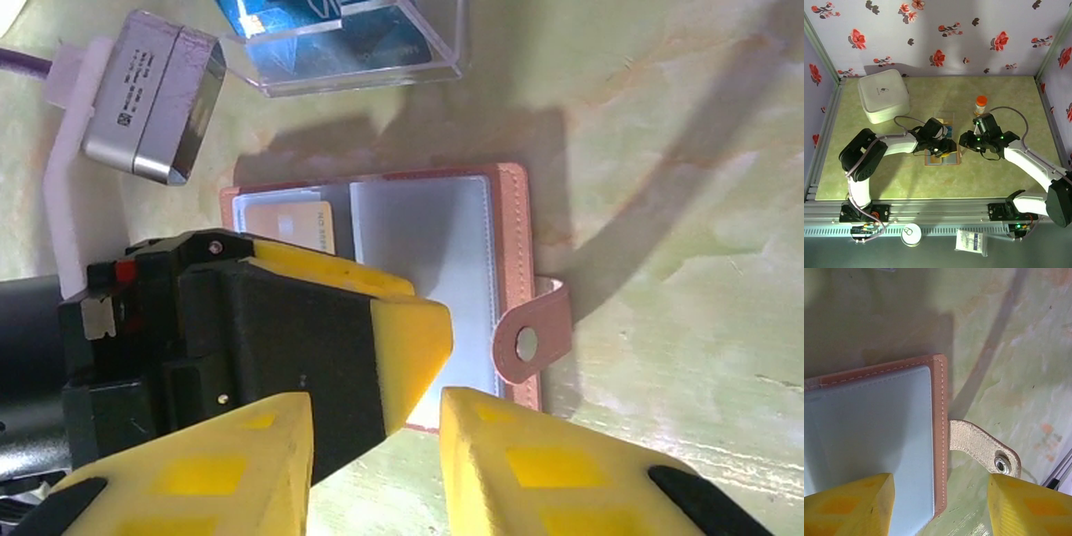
> how far forward along the approach axis is the yellowish card seen at 287,227 relative to the finger tips
~14.6 cm.
> Relative to my gripper, is the yellowish card seen at 287,227 on the left or the right?
Left.
